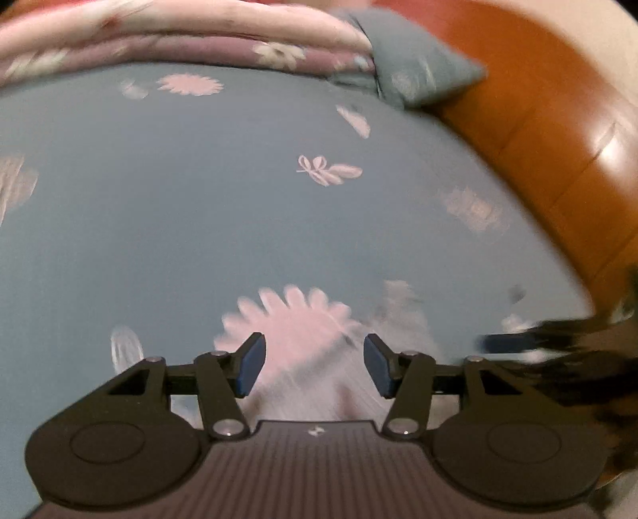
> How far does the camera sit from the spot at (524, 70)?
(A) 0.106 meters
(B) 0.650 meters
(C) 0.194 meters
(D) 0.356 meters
B
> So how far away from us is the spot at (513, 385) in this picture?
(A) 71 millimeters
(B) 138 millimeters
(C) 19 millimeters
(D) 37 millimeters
A
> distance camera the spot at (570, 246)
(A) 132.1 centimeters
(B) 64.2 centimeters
B
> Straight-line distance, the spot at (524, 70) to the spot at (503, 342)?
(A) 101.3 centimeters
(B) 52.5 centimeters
A
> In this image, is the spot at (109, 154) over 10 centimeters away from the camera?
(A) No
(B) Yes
B
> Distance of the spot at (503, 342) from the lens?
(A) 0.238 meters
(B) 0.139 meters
A
